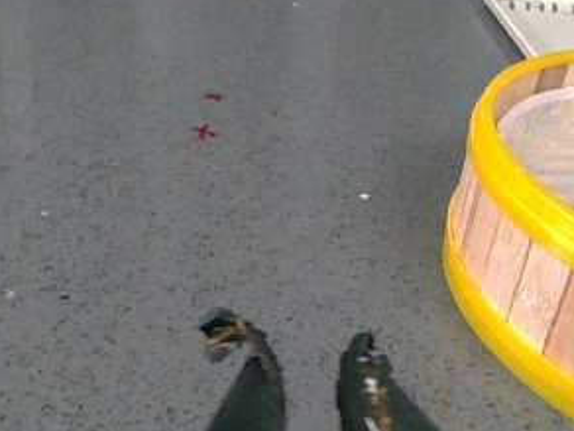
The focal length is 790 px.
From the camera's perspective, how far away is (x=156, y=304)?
294 millimetres

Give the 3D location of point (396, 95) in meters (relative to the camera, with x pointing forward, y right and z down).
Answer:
(0.484, 0.066, -0.073)

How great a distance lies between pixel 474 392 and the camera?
270 mm

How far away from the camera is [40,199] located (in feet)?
1.141

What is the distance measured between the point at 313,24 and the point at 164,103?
19.3 centimetres

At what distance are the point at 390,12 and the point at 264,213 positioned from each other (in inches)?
13.48

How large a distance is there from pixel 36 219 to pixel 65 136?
0.080m

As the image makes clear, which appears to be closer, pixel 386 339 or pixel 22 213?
pixel 386 339

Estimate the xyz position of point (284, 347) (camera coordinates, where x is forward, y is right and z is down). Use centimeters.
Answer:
(28.1, -0.1, 4.7)

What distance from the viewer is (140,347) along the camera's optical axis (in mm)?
273

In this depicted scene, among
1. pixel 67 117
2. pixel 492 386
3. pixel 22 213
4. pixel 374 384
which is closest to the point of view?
pixel 374 384

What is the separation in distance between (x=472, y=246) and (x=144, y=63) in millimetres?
277

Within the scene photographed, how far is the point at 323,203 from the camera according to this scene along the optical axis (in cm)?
36.8

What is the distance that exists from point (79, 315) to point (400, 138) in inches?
8.55

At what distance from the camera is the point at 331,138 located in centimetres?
42.6

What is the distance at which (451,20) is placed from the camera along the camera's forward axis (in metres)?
0.633

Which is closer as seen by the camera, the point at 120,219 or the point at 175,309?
the point at 175,309

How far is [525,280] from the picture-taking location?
0.878ft

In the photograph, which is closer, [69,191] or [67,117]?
[69,191]

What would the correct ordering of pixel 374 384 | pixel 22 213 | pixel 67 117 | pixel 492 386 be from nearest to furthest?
1. pixel 374 384
2. pixel 492 386
3. pixel 22 213
4. pixel 67 117

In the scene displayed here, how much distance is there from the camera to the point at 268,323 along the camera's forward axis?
291mm

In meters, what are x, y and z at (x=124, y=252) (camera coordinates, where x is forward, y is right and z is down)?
(0.320, -0.067, 0.015)

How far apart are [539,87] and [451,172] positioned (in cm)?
6.3
